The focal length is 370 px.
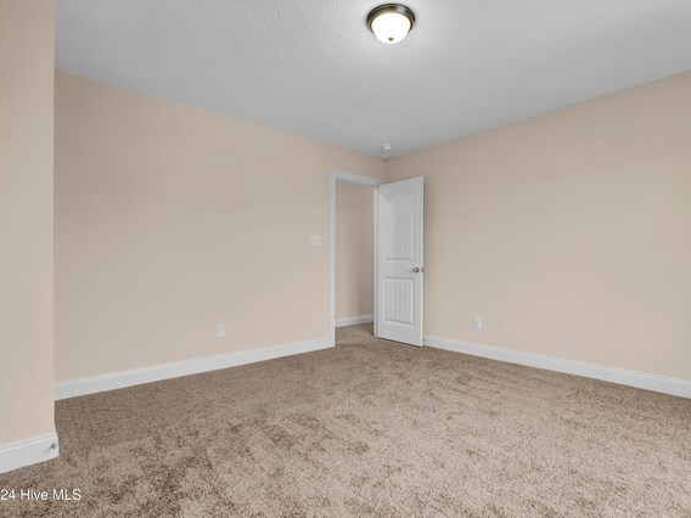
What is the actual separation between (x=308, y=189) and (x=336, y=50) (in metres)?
1.94

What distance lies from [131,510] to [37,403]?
861mm

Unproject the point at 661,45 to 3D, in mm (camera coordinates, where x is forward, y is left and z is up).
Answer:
(2321, -2088, 1412)

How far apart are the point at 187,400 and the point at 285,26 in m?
2.64

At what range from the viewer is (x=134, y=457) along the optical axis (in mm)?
1962

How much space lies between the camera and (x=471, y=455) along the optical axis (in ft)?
6.31

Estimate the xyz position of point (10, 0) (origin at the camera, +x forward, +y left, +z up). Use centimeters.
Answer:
(186, 163, 126)

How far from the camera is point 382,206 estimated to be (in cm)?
495

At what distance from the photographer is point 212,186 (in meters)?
3.57

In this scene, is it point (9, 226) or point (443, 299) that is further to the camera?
point (443, 299)

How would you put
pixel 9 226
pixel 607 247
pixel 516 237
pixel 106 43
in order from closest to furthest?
pixel 9 226
pixel 106 43
pixel 607 247
pixel 516 237

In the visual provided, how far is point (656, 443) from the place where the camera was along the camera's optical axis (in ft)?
6.61

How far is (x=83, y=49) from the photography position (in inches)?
99.6

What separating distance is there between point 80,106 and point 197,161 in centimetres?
91

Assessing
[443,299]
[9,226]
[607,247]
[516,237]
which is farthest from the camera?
[443,299]

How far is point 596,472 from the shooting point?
175 centimetres

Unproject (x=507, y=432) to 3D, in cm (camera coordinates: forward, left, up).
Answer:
(219, -99, -106)

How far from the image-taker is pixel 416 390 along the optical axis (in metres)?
2.91

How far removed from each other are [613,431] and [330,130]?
3568mm

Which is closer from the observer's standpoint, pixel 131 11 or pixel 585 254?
pixel 131 11

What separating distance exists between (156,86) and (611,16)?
325cm

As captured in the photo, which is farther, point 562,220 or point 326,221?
point 326,221

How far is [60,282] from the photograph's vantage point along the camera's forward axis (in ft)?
9.30
